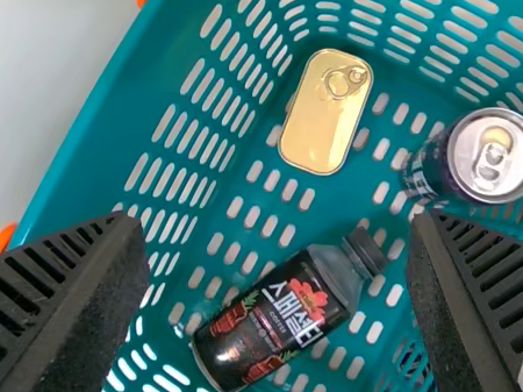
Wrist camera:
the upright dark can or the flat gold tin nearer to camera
the upright dark can

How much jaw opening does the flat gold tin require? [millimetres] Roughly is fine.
56 millimetres

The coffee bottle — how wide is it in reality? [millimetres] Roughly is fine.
63 millimetres

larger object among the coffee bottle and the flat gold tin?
the coffee bottle

